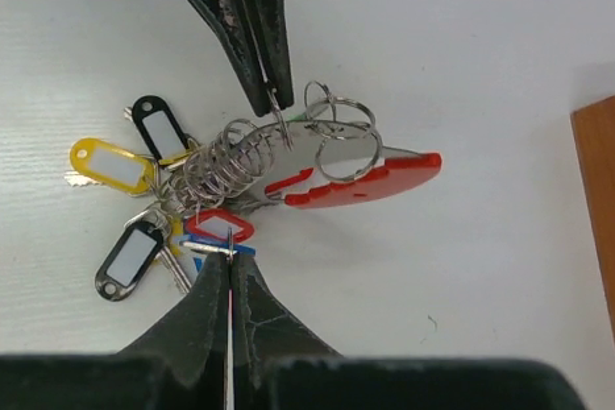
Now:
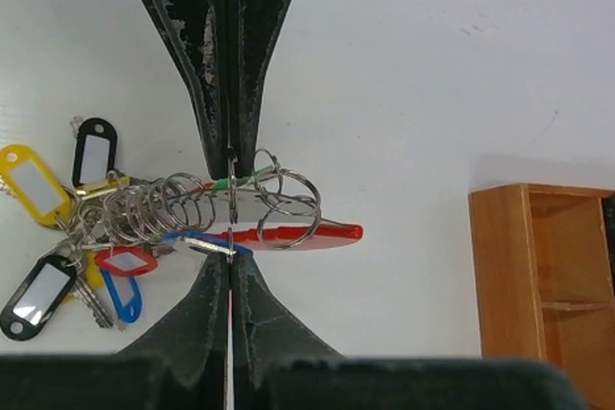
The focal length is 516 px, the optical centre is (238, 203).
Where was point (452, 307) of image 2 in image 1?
[560, 245]
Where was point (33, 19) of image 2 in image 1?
[67, 7]
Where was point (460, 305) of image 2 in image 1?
[570, 242]
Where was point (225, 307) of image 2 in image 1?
on the gripper
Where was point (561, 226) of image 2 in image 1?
out of view
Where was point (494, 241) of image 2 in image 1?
[606, 164]
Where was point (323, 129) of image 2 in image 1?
[380, 67]
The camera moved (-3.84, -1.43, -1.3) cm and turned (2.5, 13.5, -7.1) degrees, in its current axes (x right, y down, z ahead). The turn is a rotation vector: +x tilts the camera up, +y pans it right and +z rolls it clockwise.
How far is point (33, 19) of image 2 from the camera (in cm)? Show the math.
In image 1: (67, 7)
Lens distortion: small
With the camera's turn undone = (67, 7) rotated by (-2.5, -13.5, 7.1) degrees = (-49, -17)
Parallax in x = -49 - 33 = -82 px
Pixels from centre = -49 - 238 = -287 px
Depth = (focal length * move right - pixels from centre * move ahead) / parallax = (516 * (-3.84) - (-287) * (-1.3)) / (-82) = (-1981.44 - 373.1) / (-82) = -2354.54 / (-82) = 28.7 cm
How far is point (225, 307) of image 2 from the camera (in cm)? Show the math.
In image 1: it moves with the camera, so can't triangulate
Estimated depth ≈ 10.1 cm
